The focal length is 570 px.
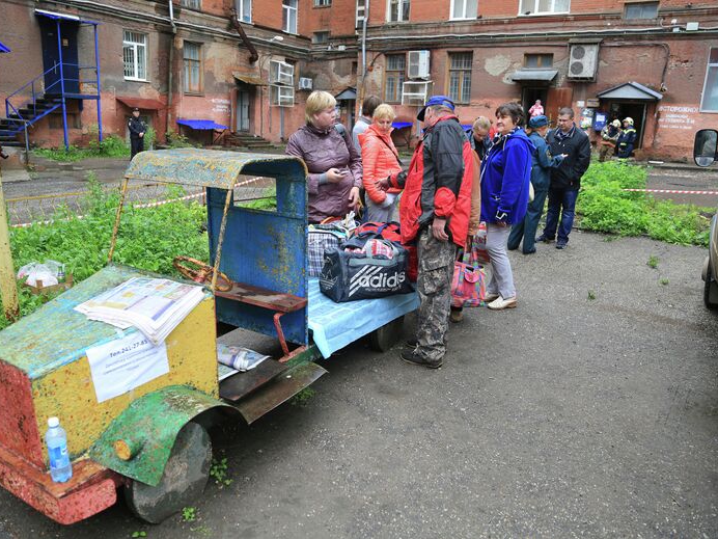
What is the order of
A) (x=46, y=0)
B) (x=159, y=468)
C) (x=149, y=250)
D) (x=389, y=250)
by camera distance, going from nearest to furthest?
1. (x=159, y=468)
2. (x=389, y=250)
3. (x=149, y=250)
4. (x=46, y=0)

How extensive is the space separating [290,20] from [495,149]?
2635cm

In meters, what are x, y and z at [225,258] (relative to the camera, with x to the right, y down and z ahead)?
(-1.01, -0.09, 4.30)

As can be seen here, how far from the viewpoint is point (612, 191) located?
35.2 ft

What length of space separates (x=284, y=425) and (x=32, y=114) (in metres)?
18.6

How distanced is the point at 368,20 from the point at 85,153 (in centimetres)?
1456

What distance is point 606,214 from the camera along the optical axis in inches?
382

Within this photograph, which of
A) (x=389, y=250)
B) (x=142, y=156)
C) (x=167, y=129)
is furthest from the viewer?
(x=167, y=129)

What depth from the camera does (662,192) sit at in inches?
544

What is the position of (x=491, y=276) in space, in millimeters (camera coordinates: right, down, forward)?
(1543, 85, 6625)

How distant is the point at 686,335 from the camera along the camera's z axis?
5359 millimetres

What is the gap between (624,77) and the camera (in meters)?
21.7

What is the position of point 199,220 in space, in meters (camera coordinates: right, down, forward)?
(-2.30, -0.70, 8.16)

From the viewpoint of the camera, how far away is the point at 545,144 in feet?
25.0

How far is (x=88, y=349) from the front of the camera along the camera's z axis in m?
2.59

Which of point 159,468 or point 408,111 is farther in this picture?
point 408,111

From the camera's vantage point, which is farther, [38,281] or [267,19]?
[267,19]

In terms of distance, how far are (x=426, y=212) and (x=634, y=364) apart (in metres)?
2.23

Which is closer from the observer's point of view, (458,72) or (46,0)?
(46,0)

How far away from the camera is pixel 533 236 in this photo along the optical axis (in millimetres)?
8081

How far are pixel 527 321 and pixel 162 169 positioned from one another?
3851mm

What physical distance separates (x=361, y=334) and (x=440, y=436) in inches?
39.7

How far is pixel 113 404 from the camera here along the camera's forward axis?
2.70m
